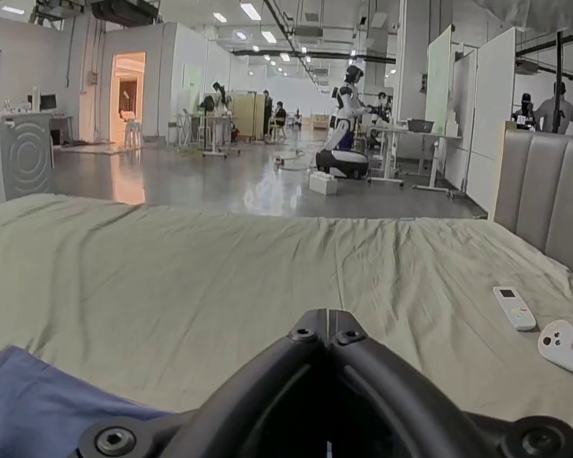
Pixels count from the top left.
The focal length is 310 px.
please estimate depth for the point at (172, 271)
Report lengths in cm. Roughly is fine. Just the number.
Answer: 65
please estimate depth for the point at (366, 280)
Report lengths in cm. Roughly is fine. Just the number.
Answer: 64
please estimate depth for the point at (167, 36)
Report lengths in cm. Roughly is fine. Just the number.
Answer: 605
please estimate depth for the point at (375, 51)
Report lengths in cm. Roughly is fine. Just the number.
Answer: 630
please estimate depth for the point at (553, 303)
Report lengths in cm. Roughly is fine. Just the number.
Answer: 48
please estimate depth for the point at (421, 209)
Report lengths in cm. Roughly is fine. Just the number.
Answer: 286
